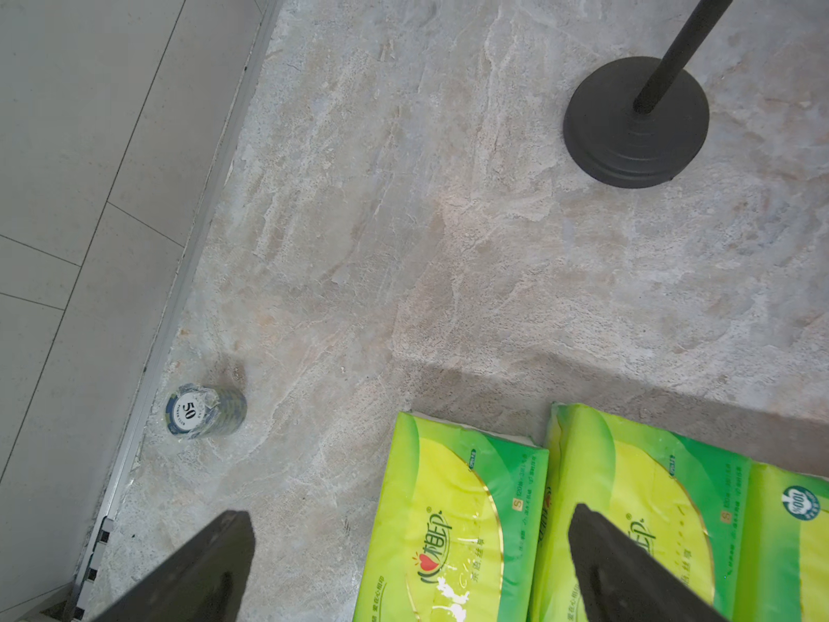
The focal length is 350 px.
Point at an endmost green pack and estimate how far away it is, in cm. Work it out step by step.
Pixel: (452, 549)
Opposite edges: (376, 515), (535, 550)
Apparent span = √((535 − 376)² + (550 − 515)²) = 163 px
Actual span ≈ 9.2 cm
Distance from the camera = focal length × actual span ÷ apparent span = 350 × 9.2 ÷ 163 = 19.8 cm
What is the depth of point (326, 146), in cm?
33.7
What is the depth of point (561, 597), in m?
0.186
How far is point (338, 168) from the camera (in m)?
0.330
